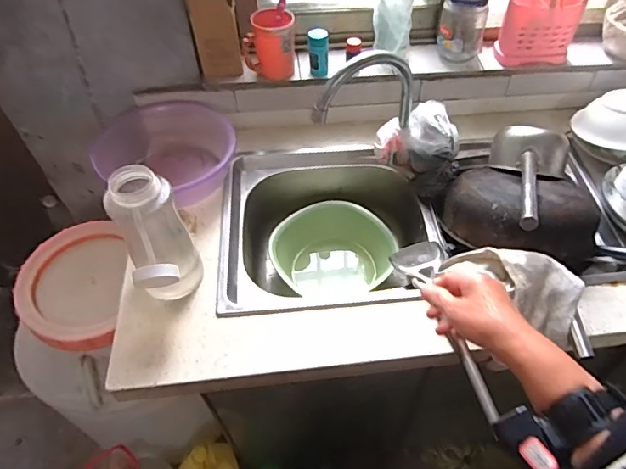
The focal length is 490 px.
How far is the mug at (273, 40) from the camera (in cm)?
97.4
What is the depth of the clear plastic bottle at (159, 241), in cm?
73.7
